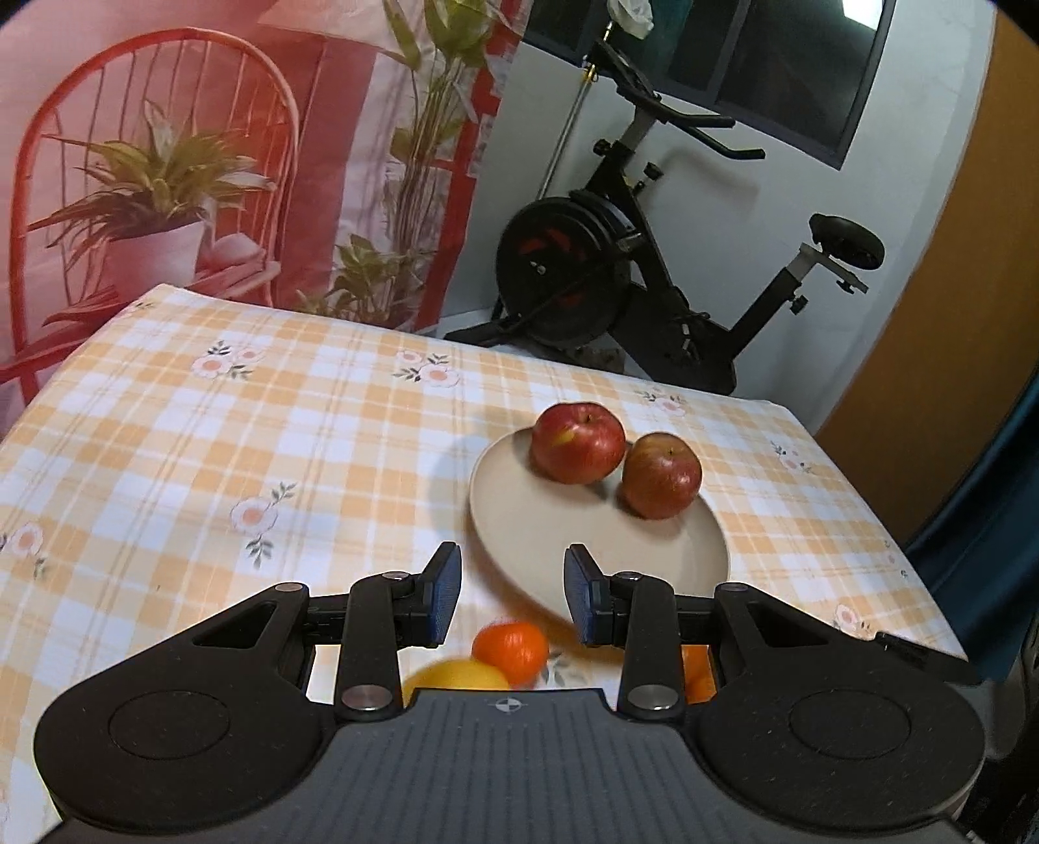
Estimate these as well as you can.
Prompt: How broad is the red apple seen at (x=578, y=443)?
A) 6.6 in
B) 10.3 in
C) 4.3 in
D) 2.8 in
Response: D)

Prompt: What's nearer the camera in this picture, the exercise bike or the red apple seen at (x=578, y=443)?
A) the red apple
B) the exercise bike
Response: A)

